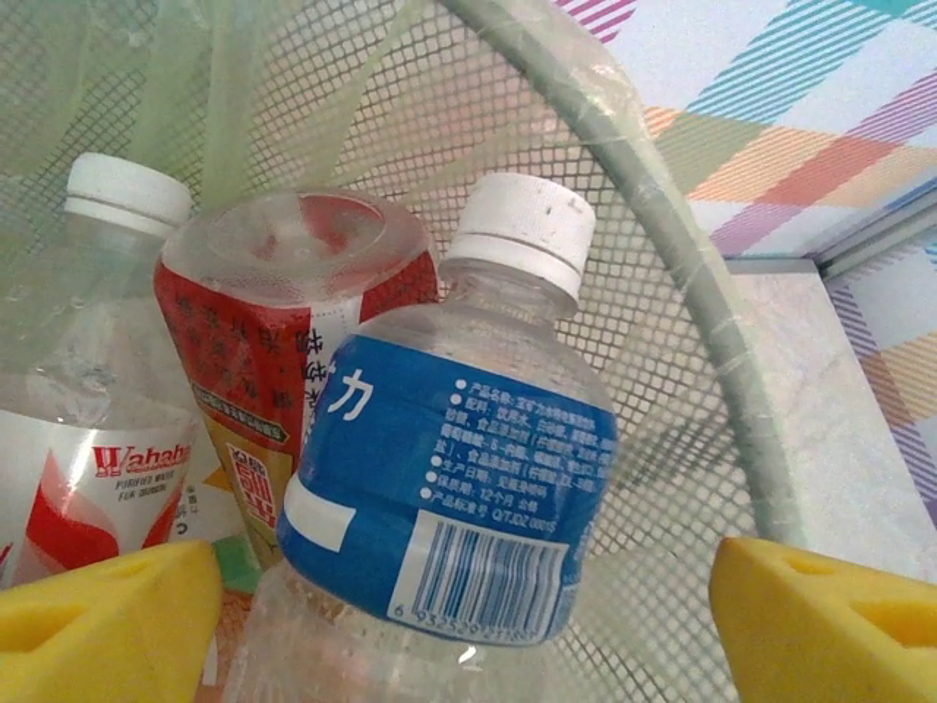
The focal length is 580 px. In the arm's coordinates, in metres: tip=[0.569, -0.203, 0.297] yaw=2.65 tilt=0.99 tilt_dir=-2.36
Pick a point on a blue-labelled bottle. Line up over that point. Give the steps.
Blue-labelled bottle: at (441, 504)
Going straight down, the gripper lands at: (458, 572)
Gap right in the picture ≈ -0.004 m
Gap up in the picture ≈ 0.010 m
Picture right, in the arm's axes = (cos(yaw), sin(yaw)) = (cos(2.65), sin(2.65)) = (-0.882, 0.472)
Picture up, in the arm's axes = (-sin(yaw), cos(yaw)) = (-0.472, -0.882)
Move = gap right × picture right + gap up × picture up = -0.004 × (-0.882, 0.472) + 0.010 × (-0.472, -0.882) = (-0.001, -0.011) m
Goal = tip + move = (0.569, -0.203) + (-0.001, -0.011) = (0.568, -0.214) m
Length of the move = √((-0.001)² + (-0.011)²) = 0.011 m
Lined up to begin with (within 0.02 m)? 0.011 < 0.02, so yes
